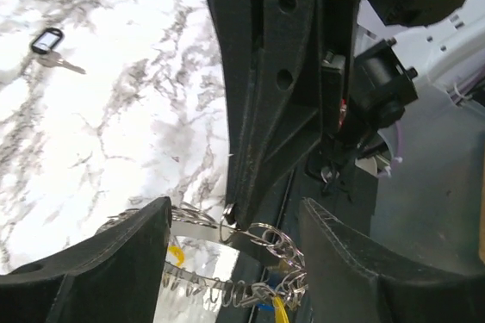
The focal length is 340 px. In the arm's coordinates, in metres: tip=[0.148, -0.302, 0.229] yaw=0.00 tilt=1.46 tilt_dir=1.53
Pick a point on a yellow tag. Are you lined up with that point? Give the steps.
Yellow tag: at (282, 318)
Where the gripper would land if it went straight down: (208, 238)
Gap right in the picture: about 0.063 m
Gap up in the picture: about -0.031 m
Picture right, in the arm's axes = (cos(yaw), sin(yaw)) = (cos(0.00), sin(0.00)) = (1.000, 0.000)
Picture up, in the arm's axes = (-sin(yaw), cos(yaw)) = (0.000, 1.000)
Move = gap right * picture right + gap up * picture up = 0.063 * (1.000, 0.000) + (-0.031) * (0.000, 1.000) = (0.063, -0.031) m
Target = tip + move = (0.148, -0.302) + (0.063, -0.031) = (0.211, -0.333) m
Length of the move = sqrt(0.063^2 + (-0.031)^2) = 0.070 m
Lined up (within 0.02 m)? 0.070 >= 0.02, so no
